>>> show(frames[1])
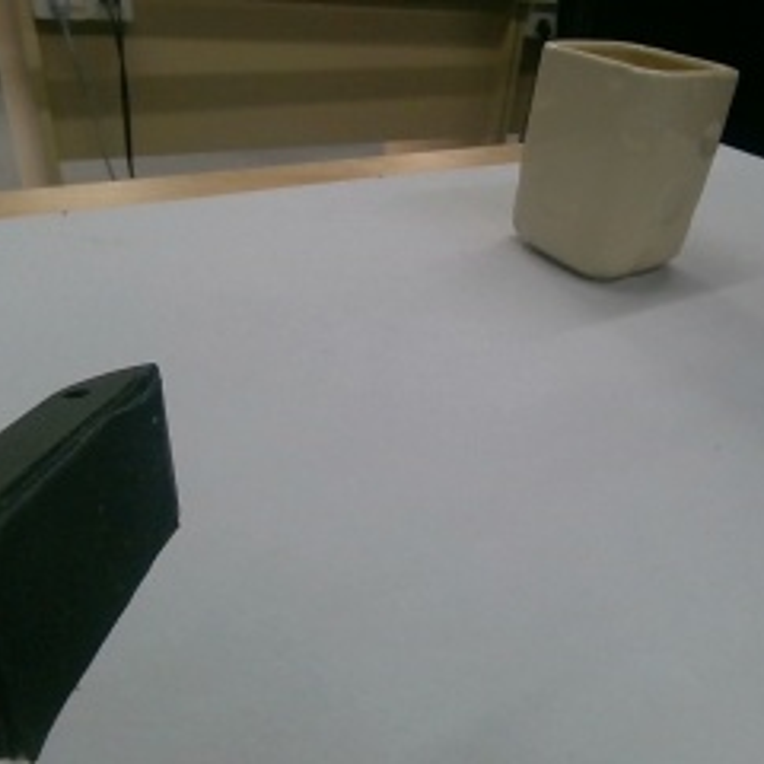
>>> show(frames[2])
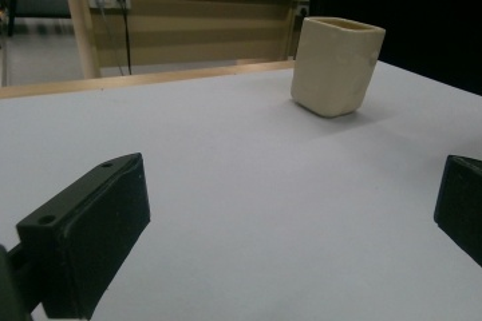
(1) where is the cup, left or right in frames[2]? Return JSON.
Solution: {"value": "right"}
